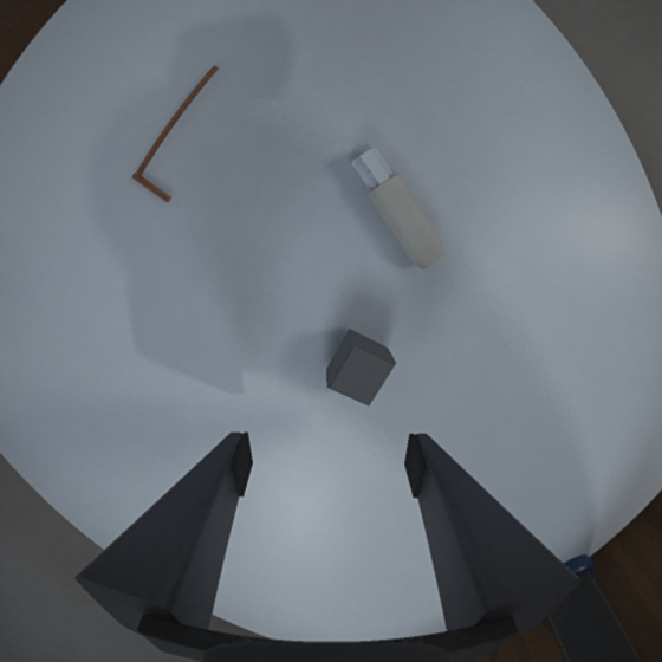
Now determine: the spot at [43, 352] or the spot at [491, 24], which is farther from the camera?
The spot at [43, 352]
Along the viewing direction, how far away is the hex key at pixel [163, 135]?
124 mm
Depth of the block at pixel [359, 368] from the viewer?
141 mm
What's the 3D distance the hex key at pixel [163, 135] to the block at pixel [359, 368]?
142 mm
